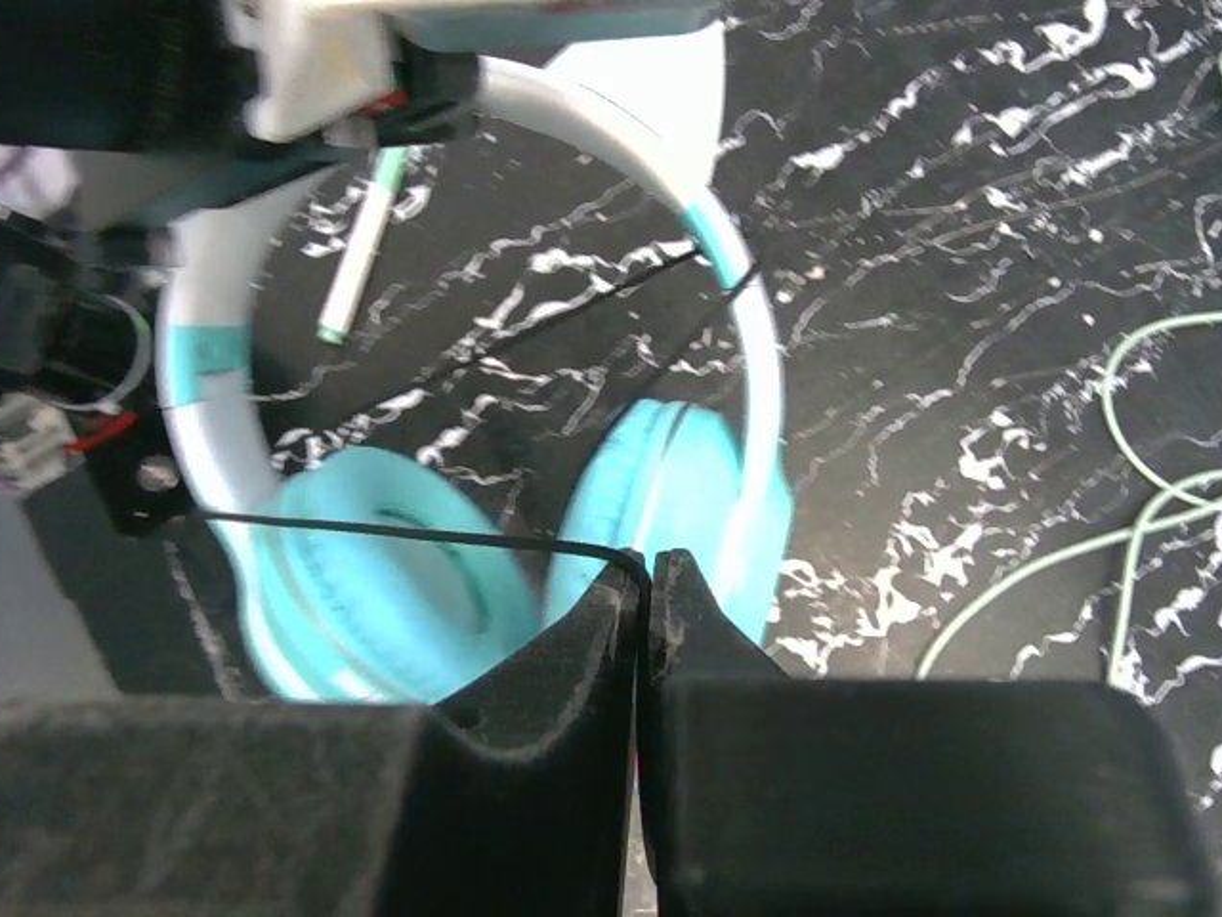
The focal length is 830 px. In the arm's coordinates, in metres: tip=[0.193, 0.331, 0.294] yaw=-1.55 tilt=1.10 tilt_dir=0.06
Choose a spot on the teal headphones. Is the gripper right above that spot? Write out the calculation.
Teal headphones: at (382, 619)
Going straight down, the gripper lands at: (707, 624)
Gap right in the picture ≈ -0.079 m
Gap up in the picture ≈ -0.005 m
Picture right, in the arm's axes = (cos(yaw), sin(yaw)) = (cos(-1.55), sin(-1.55)) = (0.021, -1.000)
Picture up, in the arm's axes = (-sin(yaw), cos(yaw)) = (1.000, 0.021)
Move = gap right × picture right + gap up × picture up = -0.079 × (0.021, -1.000) + (-0.005) × (1.000, 0.021) = (-0.007, 0.079) m
Goal = tip + move = (0.193, 0.331) + (-0.007, 0.079) = (0.186, 0.410) m
Distance to move = √((-0.007)² + 0.079²) = 0.079 m
Lined up (within 0.02 m)? 0.079 ≥ 0.02, so no
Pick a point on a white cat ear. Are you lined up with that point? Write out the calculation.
White cat ear: at (657, 75)
Going straight down, the gripper lands at: (707, 624)
Gap right in the picture ≈ 0.000 m
Gap up in the picture ≈ 0.123 m
Picture right, in the arm's axes = (cos(yaw), sin(yaw)) = (cos(-1.55), sin(-1.55)) = (0.021, -1.000)
Picture up, in the arm's axes = (-sin(yaw), cos(yaw)) = (1.000, 0.021)
Move = gap right × picture right + gap up × picture up = 0.000 × (0.021, -1.000) + 0.123 × (1.000, 0.021) = (0.123, 0.003) m
Goal = tip + move = (0.193, 0.331) + (0.123, 0.003) = (0.316, 0.334) m
Distance to move = √(0.123² + 0.003²) = 0.123 m
Lined up (within 0.02 m)? 0.123 ≥ 0.02, so no
